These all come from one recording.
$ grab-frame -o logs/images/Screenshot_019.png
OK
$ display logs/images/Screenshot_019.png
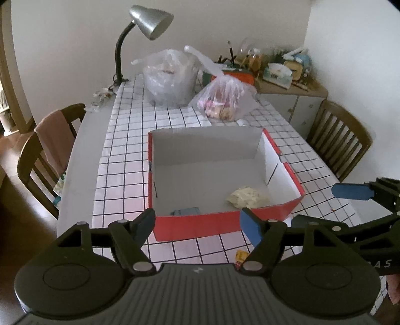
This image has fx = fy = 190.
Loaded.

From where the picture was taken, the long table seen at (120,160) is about 48cm away.
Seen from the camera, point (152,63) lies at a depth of 61cm.
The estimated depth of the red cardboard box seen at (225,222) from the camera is 30cm.
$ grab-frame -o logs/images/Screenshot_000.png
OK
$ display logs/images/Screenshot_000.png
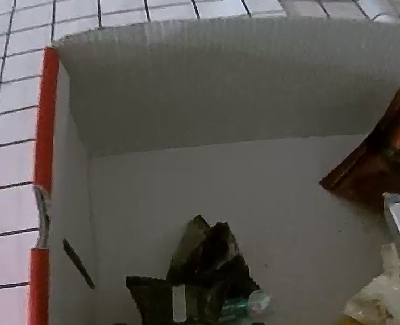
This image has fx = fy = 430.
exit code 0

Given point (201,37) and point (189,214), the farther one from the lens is point (189,214).
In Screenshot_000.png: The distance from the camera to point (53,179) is 18cm.
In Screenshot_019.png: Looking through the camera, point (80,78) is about 78cm away.
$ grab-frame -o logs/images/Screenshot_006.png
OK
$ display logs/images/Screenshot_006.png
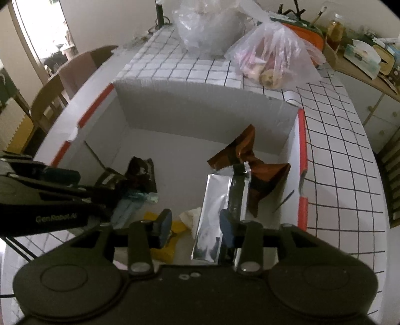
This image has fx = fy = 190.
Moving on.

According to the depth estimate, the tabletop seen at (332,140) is 30cm from the camera.
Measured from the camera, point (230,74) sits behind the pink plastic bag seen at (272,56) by 8cm.
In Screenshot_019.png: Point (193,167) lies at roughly 47cm from the camera.
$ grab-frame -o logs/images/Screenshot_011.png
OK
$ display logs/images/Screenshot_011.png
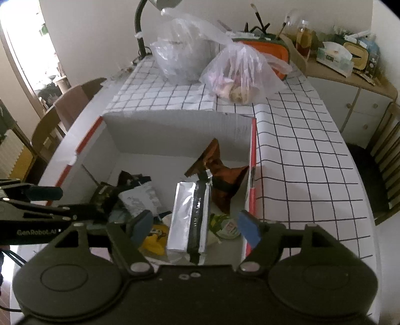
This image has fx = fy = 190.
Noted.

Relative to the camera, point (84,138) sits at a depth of 28cm.
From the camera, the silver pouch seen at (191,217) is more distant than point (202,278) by 17cm.
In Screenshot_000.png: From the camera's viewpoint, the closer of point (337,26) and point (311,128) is point (337,26).
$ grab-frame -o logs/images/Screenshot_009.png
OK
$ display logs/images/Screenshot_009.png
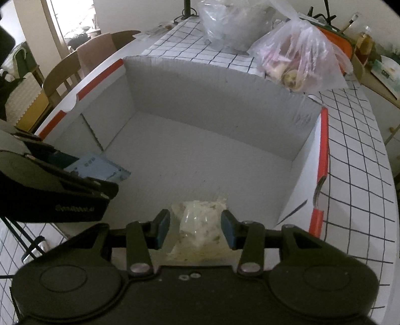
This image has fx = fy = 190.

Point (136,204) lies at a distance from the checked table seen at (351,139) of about 39cm.
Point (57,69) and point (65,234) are 61cm apart.
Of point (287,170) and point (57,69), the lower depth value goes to point (287,170).
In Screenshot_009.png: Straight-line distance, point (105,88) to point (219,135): 18cm.
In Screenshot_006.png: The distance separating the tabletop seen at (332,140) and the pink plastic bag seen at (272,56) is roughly 22cm.
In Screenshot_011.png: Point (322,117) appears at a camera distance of 40cm.
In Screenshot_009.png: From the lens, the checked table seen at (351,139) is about 28cm away.
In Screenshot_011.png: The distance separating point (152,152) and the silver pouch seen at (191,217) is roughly 19cm.
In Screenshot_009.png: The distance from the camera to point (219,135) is 27cm.
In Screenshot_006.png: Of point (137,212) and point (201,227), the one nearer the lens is point (201,227).
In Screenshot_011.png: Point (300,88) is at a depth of 49cm.
